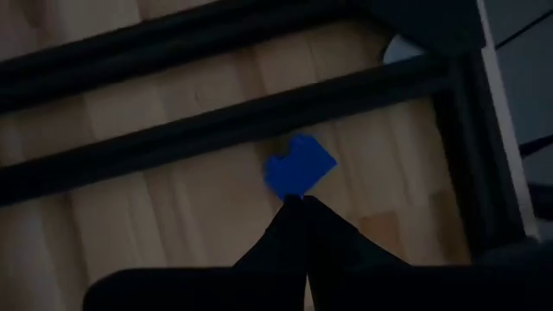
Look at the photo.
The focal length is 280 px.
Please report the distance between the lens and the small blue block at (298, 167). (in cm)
About 13.8 cm.
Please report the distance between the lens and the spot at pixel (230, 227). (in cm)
About 16.9 cm.
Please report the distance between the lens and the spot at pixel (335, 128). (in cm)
About 16.6 cm.
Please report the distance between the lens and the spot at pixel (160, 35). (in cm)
About 14.6 cm.
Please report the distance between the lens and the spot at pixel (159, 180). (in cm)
About 16.9 cm.
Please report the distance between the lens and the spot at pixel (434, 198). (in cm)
About 16.6 cm.
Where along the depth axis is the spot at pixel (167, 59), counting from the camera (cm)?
About 14.9 cm.
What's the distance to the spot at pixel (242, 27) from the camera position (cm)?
About 14.6 cm.
